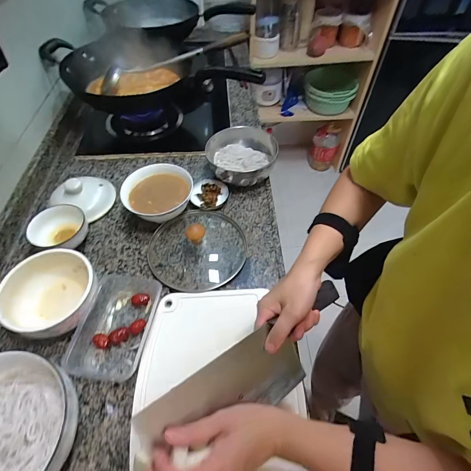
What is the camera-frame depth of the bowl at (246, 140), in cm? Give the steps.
Edge pixels: (204, 151), (278, 151)
Real span across the view ≈ 18.7 cm
Span in the image = 278 − 204 = 74 px
Focal length ≈ 290 px
Depth = focal length × real span / span in the image = 290 × 18.7 / 74 = 73.3 cm
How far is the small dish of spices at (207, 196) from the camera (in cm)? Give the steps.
Edge pixels: (190, 195), (229, 195)
Real span across the view ≈ 9.3 cm
Span in the image = 229 − 190 = 39 px
Depth = focal length × real span / span in the image = 290 × 9.3 / 39 = 69.2 cm
